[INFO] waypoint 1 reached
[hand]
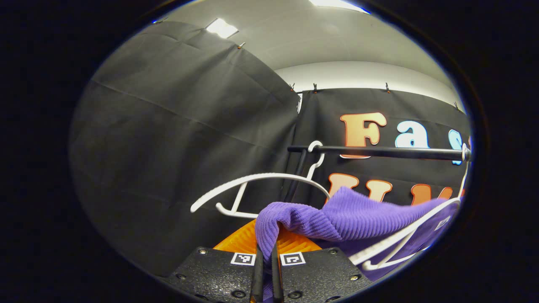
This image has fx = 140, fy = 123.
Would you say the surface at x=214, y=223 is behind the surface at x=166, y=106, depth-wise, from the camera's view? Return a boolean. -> True
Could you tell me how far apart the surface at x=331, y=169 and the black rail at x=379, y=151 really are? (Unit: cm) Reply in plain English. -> The surface at x=331, y=169 and the black rail at x=379, y=151 sit about 50.8 centimetres from each other.
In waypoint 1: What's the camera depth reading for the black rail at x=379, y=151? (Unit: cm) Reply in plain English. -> The range from the camera to the black rail at x=379, y=151 is 16.5 centimetres.
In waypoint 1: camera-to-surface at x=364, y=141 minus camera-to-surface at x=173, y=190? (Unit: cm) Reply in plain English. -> Taking the surface at x=173, y=190 as the reference, the surface at x=364, y=141 is farther away by 18.2 centimetres.
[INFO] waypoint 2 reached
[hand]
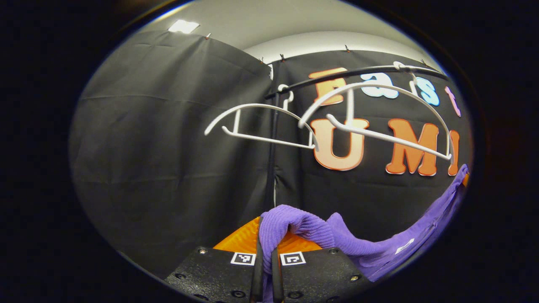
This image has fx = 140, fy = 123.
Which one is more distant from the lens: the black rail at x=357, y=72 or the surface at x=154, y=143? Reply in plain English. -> From the camera's viewpoint, the farther of the black rail at x=357, y=72 and the surface at x=154, y=143 is the surface at x=154, y=143.
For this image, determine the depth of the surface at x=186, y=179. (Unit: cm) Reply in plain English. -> The surface at x=186, y=179 has a depth from the camera of 49.0 centimetres.
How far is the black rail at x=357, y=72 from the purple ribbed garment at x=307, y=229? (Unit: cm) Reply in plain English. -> The direct distance between the black rail at x=357, y=72 and the purple ribbed garment at x=307, y=229 works out to 32.5 centimetres.
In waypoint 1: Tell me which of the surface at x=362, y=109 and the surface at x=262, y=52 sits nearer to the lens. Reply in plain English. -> Comparing how far the surface at x=362, y=109 and the surface at x=262, y=52 are from the camera, the nearer is the surface at x=362, y=109.
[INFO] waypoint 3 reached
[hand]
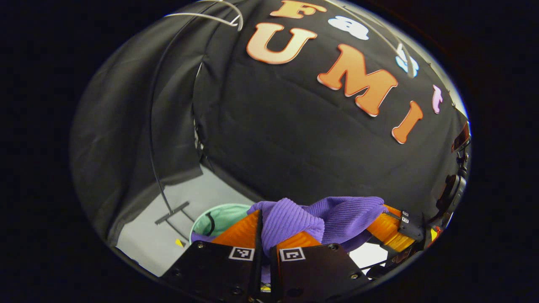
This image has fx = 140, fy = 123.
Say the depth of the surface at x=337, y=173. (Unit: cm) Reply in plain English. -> The depth at the surface at x=337, y=173 is 65.9 centimetres.
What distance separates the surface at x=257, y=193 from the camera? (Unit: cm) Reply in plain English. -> The range from the camera to the surface at x=257, y=193 is 88.0 centimetres.
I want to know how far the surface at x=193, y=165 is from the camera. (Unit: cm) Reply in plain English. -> Judging by eye, the surface at x=193, y=165 is 80.5 centimetres from the camera.
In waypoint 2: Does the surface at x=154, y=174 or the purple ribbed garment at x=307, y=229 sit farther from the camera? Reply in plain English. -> Between the surface at x=154, y=174 and the purple ribbed garment at x=307, y=229, the greater distance from the camera belongs to the surface at x=154, y=174.
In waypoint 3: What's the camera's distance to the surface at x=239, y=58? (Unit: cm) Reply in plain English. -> The camera sees the surface at x=239, y=58 at a depth of 52.5 centimetres.
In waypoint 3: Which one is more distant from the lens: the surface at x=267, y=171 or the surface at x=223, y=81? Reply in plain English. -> Seen from the camera, of the surface at x=267, y=171 and the surface at x=223, y=81 the further one is the surface at x=267, y=171.
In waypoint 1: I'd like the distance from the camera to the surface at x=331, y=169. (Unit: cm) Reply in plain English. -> Seen from the camera, the surface at x=331, y=169 lies at a depth of 64.2 centimetres.
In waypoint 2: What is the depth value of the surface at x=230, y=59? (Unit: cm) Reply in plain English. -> The estimated depth of the surface at x=230, y=59 from the camera is 64.9 centimetres.
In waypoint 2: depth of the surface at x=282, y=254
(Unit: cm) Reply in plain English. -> The range from the camera to the surface at x=282, y=254 is 6.4 centimetres.
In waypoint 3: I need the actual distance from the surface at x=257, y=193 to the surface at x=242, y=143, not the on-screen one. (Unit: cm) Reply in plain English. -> A straight line from the surface at x=257, y=193 to the surface at x=242, y=143 would be 40.8 centimetres long.
